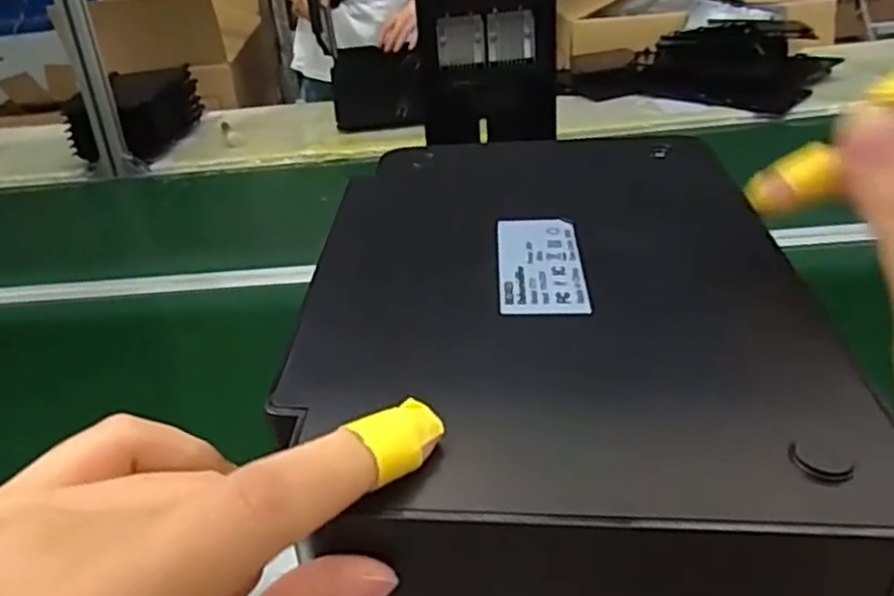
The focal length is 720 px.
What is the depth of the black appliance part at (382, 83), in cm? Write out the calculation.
Edge pixels: (332, 87), (421, 87)
True size ≈ 17.2 cm
Apparent size = 421 - 332 = 89 px
Distance from the camera = focal length * true size / apparent size = 720 * 17.2 / 89 = 139.1 cm
